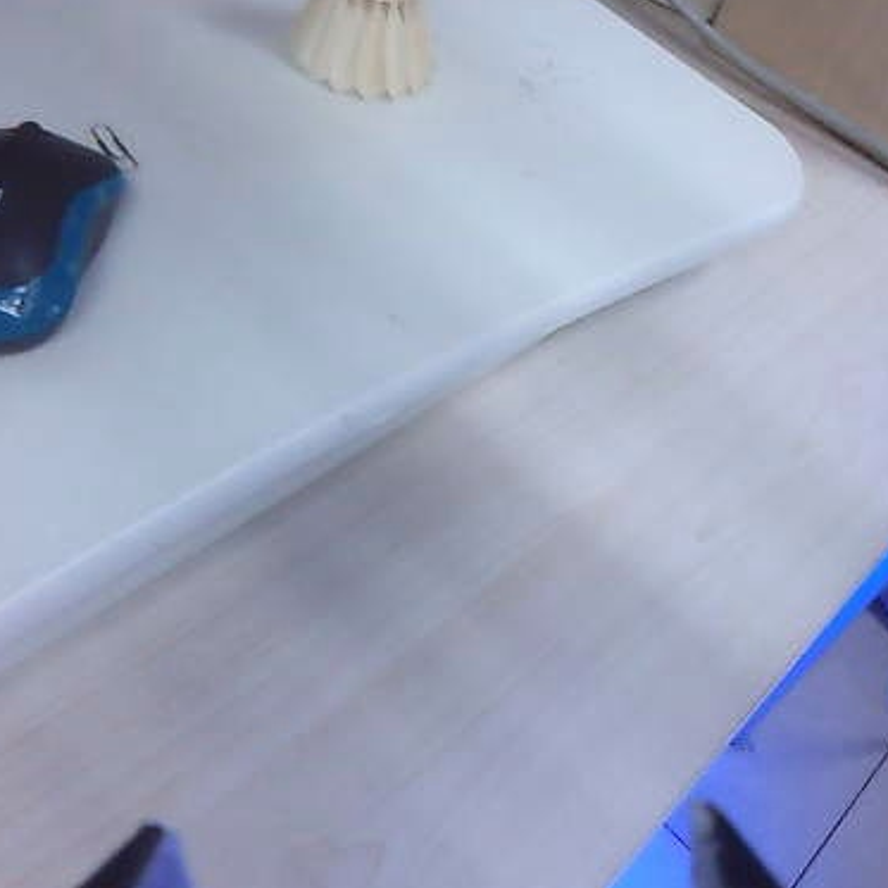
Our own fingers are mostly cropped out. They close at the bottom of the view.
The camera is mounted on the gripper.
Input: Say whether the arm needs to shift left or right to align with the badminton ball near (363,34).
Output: That's left.
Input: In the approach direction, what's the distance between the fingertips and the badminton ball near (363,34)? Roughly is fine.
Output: About 16 inches.
